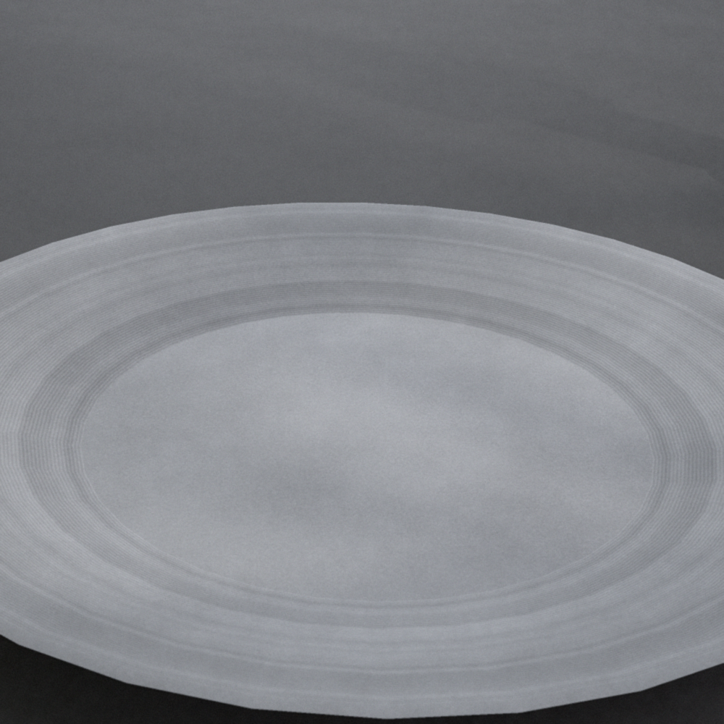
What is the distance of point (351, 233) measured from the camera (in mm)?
408

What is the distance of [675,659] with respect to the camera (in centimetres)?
21.4

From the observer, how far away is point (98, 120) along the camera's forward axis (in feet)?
1.888

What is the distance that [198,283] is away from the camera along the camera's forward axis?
381 millimetres

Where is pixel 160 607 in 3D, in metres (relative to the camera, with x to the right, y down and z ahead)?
(-0.038, 0.047, 0.237)

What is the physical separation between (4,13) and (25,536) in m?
0.610

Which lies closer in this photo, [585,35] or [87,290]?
[87,290]

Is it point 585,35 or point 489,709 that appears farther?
point 585,35

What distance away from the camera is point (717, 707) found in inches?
9.22

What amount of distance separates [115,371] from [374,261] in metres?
0.099

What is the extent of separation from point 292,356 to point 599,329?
91 mm

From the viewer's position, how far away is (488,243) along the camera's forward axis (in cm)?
40.3

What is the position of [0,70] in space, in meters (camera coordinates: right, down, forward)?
(-0.190, -0.153, 0.654)

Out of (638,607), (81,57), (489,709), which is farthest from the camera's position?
(81,57)

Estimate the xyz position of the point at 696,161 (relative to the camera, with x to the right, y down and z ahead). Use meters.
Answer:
(0.148, -0.089, 0.549)

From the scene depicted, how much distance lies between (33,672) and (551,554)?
4.34 inches

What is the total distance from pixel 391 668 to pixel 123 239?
20.9 centimetres

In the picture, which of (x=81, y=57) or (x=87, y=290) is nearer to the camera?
(x=87, y=290)

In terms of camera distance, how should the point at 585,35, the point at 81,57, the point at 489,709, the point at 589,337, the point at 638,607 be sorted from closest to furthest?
the point at 489,709
the point at 638,607
the point at 589,337
the point at 81,57
the point at 585,35

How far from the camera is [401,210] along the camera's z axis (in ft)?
1.366

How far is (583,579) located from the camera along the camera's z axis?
0.846 feet

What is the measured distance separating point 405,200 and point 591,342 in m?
0.150

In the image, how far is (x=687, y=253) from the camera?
447 millimetres
